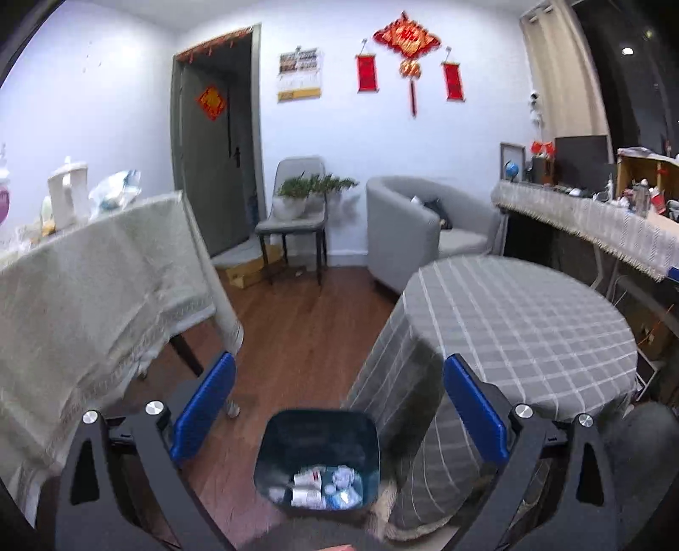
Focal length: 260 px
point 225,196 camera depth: 2.43 m
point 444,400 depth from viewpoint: 0.27 m
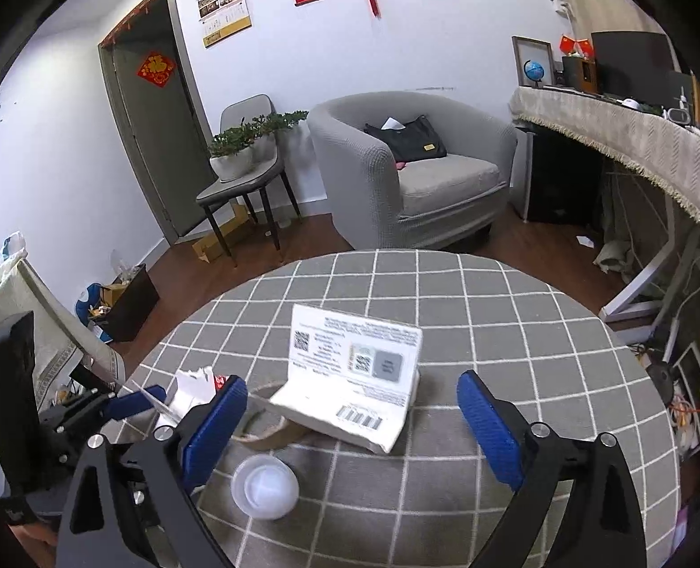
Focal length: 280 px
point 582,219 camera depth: 1.07 m
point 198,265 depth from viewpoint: 1.54 m
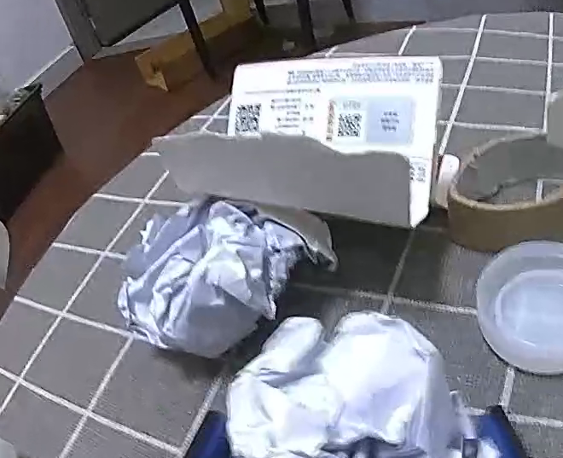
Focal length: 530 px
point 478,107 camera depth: 0.22 m
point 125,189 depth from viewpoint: 0.24 m
